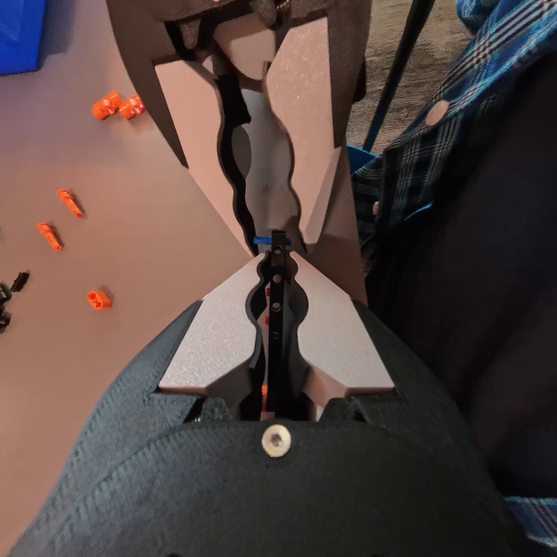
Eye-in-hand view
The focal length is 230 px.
Could you figure out which of pixel (453, 232) and the small blue pin at (261, 240) is farther away?
The small blue pin at (261, 240), it's more distant.
In this picture, how far from the camera is the long black holed beam at (276, 304)? (in centimetres)
Estimated at 13 centimeters.
Pixel (216, 541) — depth? (in centimetres)
Its depth is about 4 centimeters.
In this picture, how far from the camera is the orange connector at (99, 300)? (in centimetres)
17 centimeters or so.
Which is nearer to the camera, would you say: the blue box at (18, 36) or pixel (284, 375)?
Pixel (284, 375), I think.
Find the depth of pixel (130, 51). (in centimetres)
I'd say 9 centimeters.
